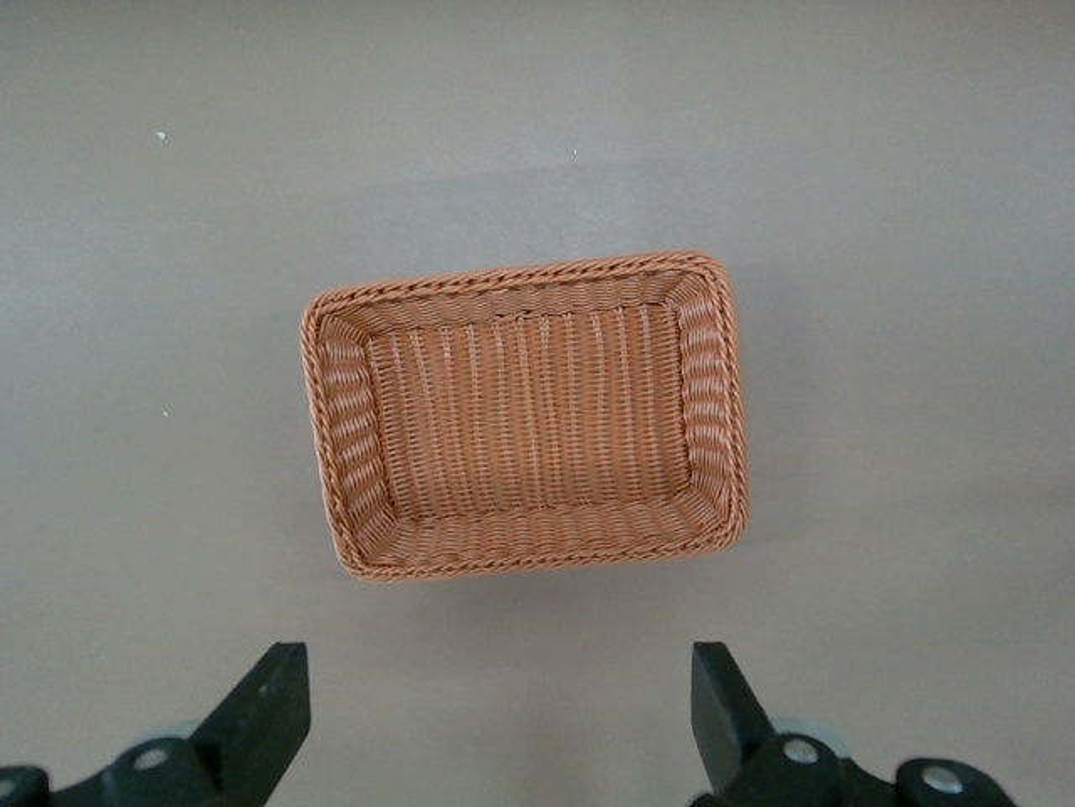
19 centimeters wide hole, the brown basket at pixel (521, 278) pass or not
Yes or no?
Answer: no
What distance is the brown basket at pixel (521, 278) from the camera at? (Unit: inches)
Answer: around 20 inches
